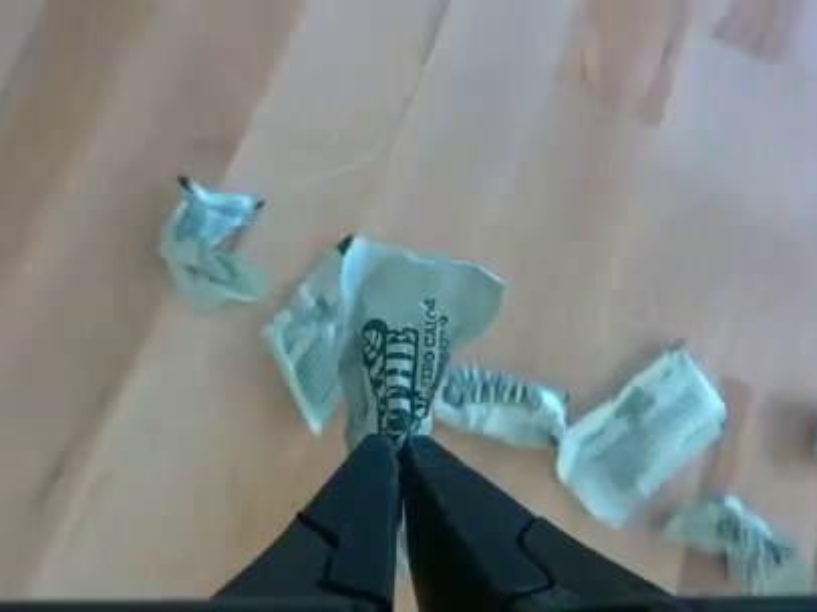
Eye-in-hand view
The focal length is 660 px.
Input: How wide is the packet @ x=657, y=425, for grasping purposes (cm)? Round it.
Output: 3
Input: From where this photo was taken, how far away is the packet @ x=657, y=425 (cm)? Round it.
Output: 21
